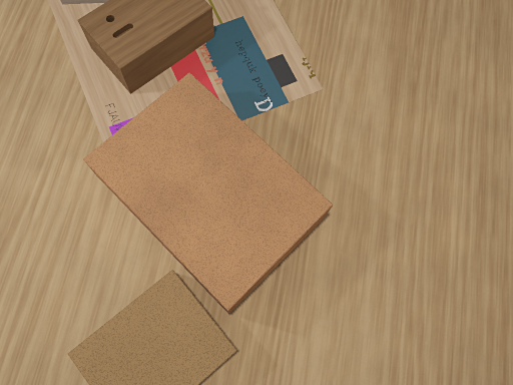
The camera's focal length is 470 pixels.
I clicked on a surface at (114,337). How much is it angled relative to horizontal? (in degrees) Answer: Approx. 0°.
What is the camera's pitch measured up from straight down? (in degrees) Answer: Approx. 19°.
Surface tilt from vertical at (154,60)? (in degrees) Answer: Approx. 0°.
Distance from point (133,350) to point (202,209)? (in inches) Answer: Approx. 5.2 inches.
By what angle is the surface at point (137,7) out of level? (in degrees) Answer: Approx. 0°.
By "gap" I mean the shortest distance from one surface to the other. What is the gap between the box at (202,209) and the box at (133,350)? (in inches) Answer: Approx. 0.3 inches.
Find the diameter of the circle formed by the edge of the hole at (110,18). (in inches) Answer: Approx. 0.3 inches.
